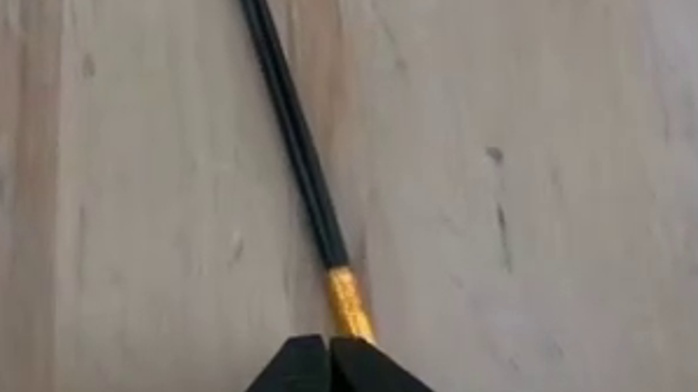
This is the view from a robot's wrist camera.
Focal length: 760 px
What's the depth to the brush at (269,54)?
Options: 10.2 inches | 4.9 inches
4.9 inches
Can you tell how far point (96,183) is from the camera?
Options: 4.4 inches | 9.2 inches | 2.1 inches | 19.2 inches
4.4 inches
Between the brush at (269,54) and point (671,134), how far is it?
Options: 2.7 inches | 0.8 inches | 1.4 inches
2.7 inches
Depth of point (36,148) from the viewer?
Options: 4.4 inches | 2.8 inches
4.4 inches
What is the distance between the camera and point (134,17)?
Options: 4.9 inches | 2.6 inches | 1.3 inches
4.9 inches
